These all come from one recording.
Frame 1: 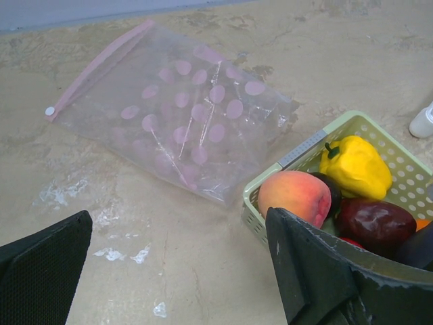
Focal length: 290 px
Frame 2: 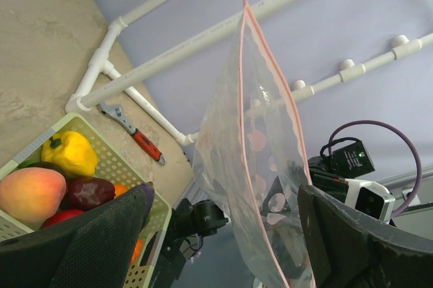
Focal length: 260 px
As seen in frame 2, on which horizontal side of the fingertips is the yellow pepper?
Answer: left
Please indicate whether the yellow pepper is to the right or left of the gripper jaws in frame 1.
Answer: right
